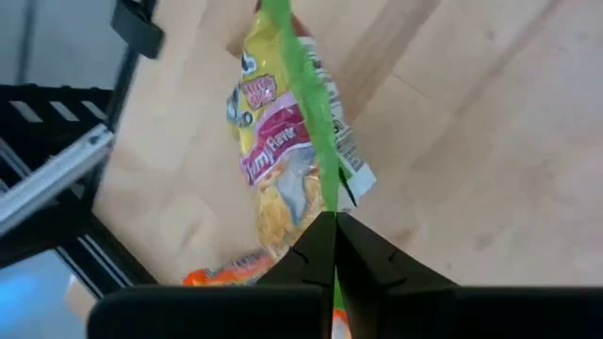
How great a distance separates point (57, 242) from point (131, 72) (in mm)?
198

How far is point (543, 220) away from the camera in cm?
16.7

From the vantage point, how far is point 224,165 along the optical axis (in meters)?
0.25

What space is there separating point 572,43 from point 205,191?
0.846ft

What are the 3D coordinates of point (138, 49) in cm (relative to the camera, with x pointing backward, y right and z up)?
(-24.9, -13.5, 10.1)

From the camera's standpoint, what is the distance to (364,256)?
7.1 centimetres

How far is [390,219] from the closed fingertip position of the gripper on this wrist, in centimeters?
10.6

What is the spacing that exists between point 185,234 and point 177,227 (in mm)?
11

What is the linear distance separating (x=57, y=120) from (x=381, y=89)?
44.0cm

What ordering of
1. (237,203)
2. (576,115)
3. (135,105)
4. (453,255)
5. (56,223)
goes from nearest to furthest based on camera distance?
(576,115) < (453,255) < (237,203) < (135,105) < (56,223)

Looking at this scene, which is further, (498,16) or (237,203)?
(237,203)

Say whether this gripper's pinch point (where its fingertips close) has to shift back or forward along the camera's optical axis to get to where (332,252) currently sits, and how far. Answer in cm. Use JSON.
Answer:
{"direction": "back", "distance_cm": 3.7}

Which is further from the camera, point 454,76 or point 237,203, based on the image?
point 237,203

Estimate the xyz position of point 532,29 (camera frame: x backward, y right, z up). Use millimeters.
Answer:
(-150, 114, 70)

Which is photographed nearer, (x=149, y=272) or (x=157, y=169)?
(x=157, y=169)

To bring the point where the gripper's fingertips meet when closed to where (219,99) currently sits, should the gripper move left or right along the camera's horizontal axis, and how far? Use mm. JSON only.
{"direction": "left", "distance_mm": 76}

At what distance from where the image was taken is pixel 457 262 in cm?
19.1

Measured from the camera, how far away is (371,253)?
72mm

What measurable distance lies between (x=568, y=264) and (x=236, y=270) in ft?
0.71

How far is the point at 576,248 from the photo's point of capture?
0.16m

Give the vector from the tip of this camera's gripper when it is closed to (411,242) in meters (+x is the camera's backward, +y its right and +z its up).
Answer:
(-0.091, 0.061, -0.028)

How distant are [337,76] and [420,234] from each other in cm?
11.5

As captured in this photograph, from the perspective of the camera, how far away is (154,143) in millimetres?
278

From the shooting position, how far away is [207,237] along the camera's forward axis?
0.28m

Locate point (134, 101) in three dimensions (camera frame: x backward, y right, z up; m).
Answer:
(-0.276, -0.154, 0.064)

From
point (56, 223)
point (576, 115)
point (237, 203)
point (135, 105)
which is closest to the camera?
point (576, 115)

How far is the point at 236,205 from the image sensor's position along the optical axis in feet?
0.83
